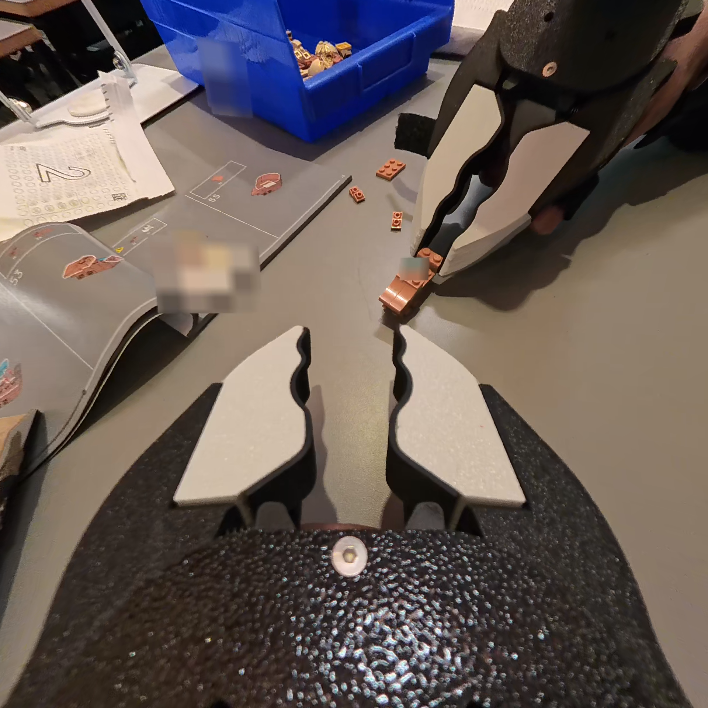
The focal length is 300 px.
the open instruction booklet located at <249, 207> → the blue bin located at <344, 96> length (cm) ... 14
point <553, 410> → the white printed sheet located at <69, 180> length (cm) ... 44
point <468, 200> → point <53, 45> length (cm) ... 200
point <556, 164> → point <415, 338> length (cm) ... 12
point <417, 118> → point <389, 454> length (cm) ... 25
lens-to-point <553, 410> distance (cm) ... 16
